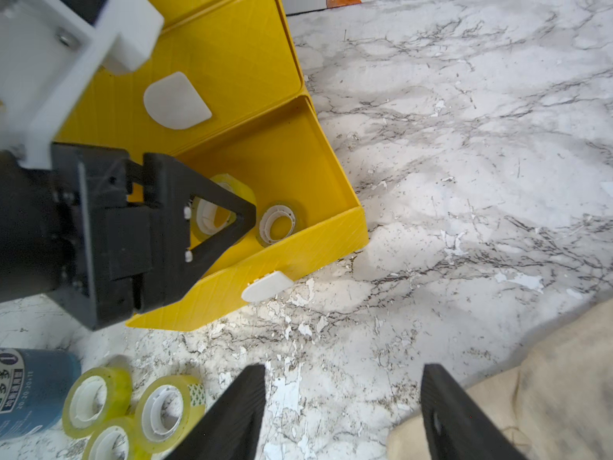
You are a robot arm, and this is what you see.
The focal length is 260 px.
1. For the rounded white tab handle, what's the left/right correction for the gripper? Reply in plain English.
It comes to 0.054 meters left.
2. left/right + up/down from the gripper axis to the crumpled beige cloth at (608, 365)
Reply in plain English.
You'd move 0.172 meters right and 0.057 meters down.
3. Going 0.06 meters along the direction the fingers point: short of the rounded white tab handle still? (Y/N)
Y
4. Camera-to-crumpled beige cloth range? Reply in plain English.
It's roughly 0.166 meters from the lens.
